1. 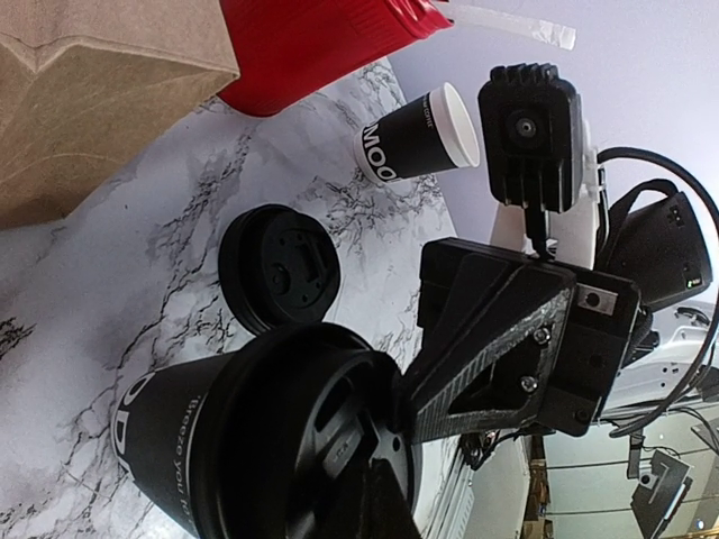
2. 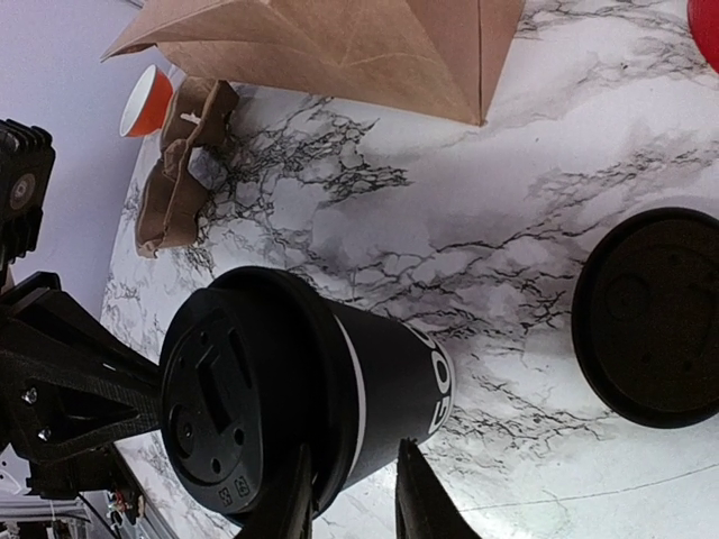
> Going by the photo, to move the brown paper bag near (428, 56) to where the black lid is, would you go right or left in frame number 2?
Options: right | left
right
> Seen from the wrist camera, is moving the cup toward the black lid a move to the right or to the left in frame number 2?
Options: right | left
right
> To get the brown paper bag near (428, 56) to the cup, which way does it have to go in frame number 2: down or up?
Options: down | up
down
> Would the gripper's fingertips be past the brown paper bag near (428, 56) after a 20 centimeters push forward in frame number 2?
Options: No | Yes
Yes
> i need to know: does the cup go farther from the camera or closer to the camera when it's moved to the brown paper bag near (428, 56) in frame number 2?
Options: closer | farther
farther
